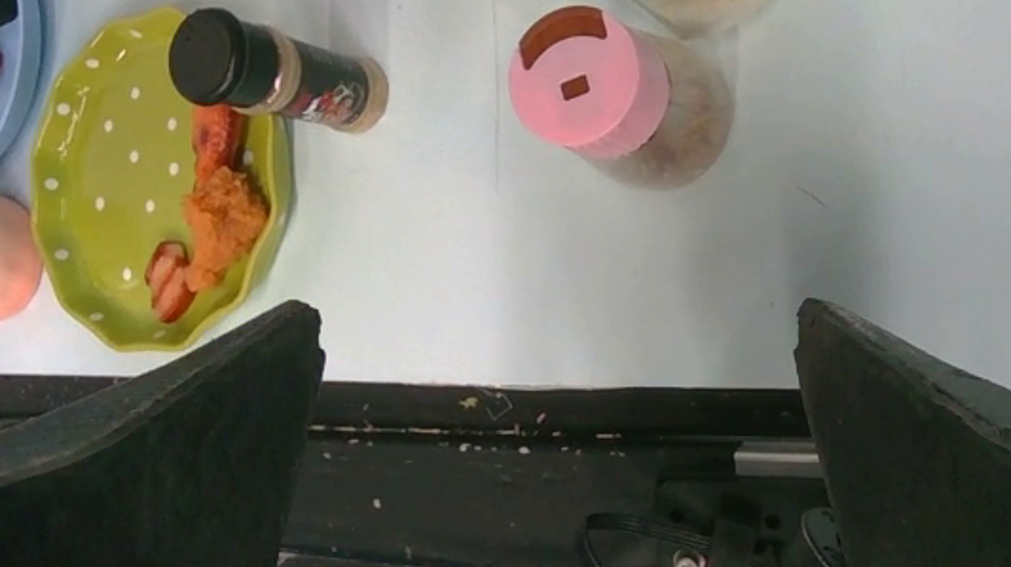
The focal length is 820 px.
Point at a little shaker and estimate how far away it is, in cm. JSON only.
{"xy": [279, 71], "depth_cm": 35.2}
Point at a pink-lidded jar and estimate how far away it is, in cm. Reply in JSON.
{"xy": [592, 82], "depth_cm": 26.6}
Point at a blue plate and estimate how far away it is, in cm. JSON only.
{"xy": [18, 91], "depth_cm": 50.4}
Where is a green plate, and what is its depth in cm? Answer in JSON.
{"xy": [120, 167], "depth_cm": 48.7}
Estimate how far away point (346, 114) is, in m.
0.403
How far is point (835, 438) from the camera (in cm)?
13.0
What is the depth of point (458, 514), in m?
0.399
